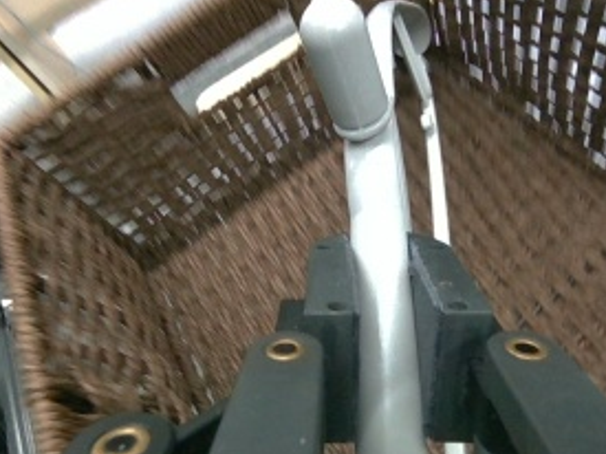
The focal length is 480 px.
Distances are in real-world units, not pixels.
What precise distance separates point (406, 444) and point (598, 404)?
34 millimetres

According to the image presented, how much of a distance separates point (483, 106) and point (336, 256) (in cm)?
24.4

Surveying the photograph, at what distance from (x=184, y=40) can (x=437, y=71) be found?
0.574ft

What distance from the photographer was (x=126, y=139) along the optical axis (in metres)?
0.263

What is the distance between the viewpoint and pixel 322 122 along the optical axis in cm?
32.1

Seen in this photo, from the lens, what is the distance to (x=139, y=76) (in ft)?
0.811

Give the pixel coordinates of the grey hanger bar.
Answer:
[380, 219]

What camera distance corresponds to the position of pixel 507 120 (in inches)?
11.47

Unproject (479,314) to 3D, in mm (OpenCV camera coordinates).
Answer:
(29, 14, 75)

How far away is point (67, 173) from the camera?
0.258 metres

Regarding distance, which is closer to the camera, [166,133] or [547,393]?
[547,393]

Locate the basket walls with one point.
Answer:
(585, 186)

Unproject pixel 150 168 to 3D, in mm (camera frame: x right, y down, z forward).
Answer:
(-86, -33, 281)

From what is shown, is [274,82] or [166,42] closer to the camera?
[166,42]

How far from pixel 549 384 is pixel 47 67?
1617mm

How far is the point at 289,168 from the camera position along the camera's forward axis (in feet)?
1.061

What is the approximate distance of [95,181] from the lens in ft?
0.881

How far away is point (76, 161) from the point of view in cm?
25.7

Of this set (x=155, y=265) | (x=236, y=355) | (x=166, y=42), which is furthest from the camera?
(x=155, y=265)
